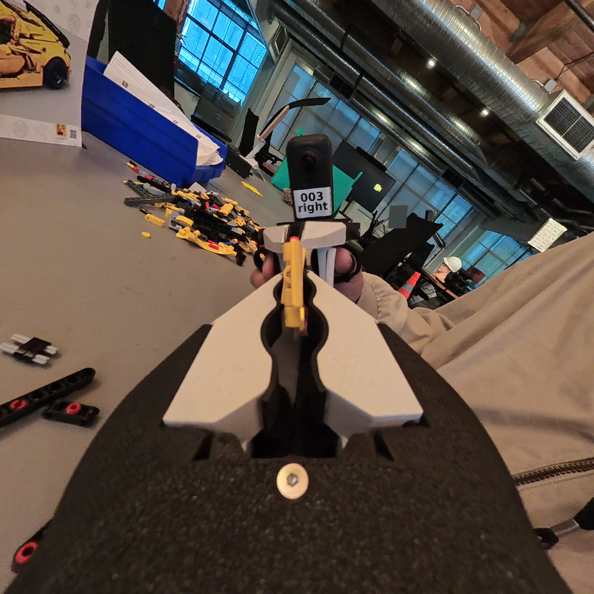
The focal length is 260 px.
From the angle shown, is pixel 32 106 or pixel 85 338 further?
pixel 32 106

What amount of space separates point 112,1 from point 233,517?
1588 millimetres

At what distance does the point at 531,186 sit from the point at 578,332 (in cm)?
588.7

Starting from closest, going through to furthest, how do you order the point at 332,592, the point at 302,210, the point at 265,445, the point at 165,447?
the point at 332,592 → the point at 165,447 → the point at 265,445 → the point at 302,210

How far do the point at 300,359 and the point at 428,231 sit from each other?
1.183 m

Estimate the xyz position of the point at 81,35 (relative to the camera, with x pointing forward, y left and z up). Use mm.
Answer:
(357, 290, 352)

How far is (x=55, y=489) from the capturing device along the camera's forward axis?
0.121 meters

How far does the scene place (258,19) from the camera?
466.4 cm

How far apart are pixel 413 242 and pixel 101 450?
54.51 inches

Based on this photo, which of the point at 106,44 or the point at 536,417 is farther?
the point at 106,44

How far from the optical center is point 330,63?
4.983 meters

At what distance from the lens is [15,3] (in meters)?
0.278

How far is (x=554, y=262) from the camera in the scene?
297 mm

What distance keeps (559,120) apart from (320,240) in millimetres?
4279

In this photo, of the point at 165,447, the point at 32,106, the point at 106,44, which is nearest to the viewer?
the point at 165,447

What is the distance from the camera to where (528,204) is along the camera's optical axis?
4.703m

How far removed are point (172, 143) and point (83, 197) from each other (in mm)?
240

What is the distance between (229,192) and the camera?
2.464ft

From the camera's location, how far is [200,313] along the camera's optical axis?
0.274 metres

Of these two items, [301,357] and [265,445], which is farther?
[301,357]

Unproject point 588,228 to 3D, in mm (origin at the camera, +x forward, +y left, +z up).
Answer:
(4098, -4562, 1074)

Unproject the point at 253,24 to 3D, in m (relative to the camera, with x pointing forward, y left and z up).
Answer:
(4.963, 0.825, 5.120)

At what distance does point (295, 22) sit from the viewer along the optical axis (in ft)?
15.161
